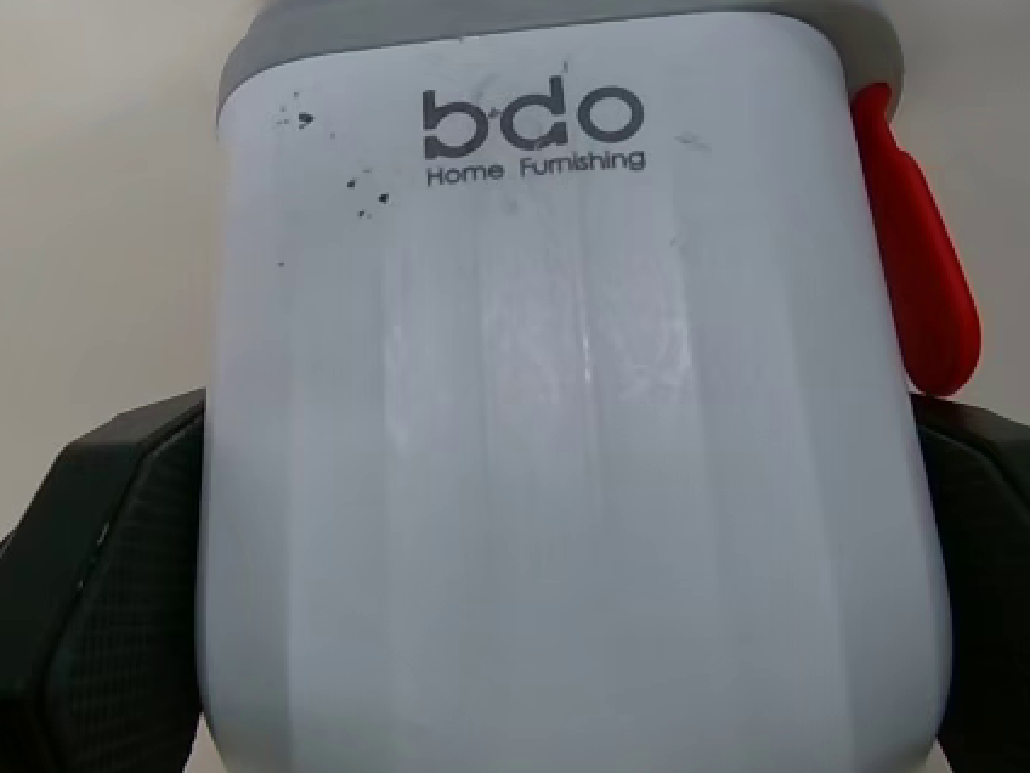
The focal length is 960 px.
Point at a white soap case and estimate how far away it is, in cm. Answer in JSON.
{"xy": [572, 487], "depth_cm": 7.3}
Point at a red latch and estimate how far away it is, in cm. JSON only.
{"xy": [907, 256], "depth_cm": 9.8}
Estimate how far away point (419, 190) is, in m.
0.09
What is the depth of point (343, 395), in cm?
7.8
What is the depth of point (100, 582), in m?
0.07
